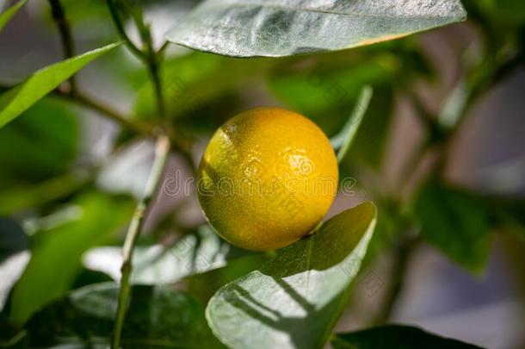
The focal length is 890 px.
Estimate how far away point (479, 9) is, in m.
0.352
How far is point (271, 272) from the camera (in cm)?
22.5
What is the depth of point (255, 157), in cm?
23.3
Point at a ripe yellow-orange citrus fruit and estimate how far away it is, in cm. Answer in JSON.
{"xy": [266, 178], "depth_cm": 23.3}
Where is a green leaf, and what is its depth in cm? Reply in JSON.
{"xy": [164, 258], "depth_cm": 28.9}
